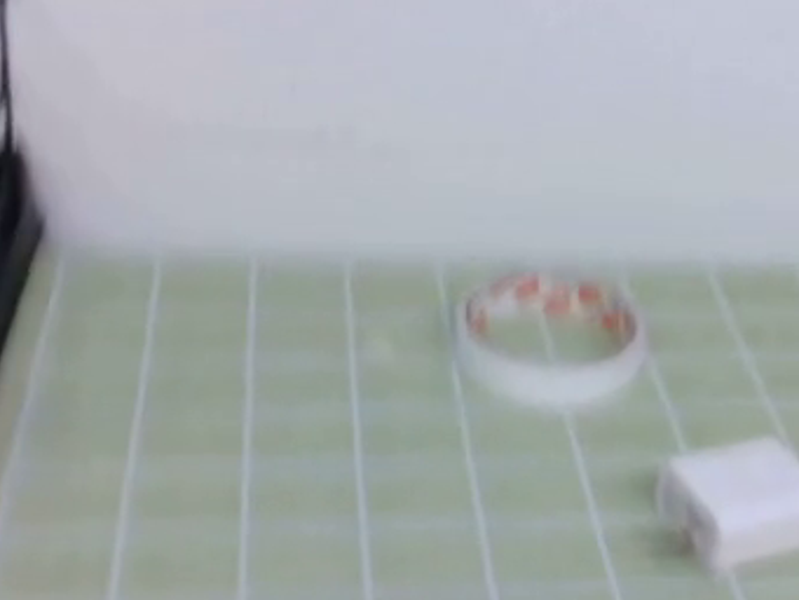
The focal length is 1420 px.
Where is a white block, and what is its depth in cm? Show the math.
Location: (746, 502)
Endpoints: (728, 446), (759, 559)
Apparent span = sqrt((759 - 728)**2 + (559 - 446)**2) = 117 px
Actual span ~ 4.8 cm
Distance = focal length * actual span / apparent span = 1420 * 4.8 / 117 = 58.3 cm
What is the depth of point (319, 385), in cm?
65.0
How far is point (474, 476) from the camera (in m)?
0.60
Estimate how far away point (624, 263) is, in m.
0.76
